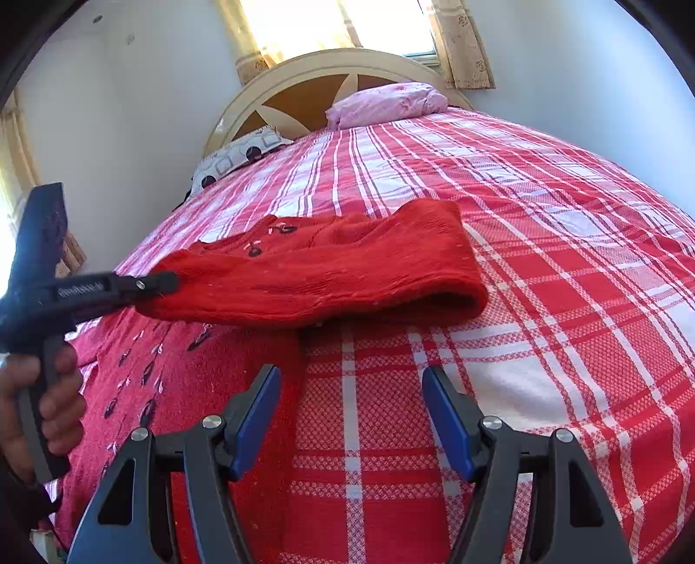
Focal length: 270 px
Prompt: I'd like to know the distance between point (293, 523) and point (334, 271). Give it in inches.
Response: 5.6 inches

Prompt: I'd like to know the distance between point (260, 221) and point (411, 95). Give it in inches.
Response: 43.5 inches

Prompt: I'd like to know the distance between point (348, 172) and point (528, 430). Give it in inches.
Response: 19.6 inches

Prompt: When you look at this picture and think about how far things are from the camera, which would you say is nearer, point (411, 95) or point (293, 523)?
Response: point (293, 523)

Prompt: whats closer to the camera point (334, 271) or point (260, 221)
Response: point (334, 271)

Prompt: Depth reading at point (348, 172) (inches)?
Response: 18.7 inches

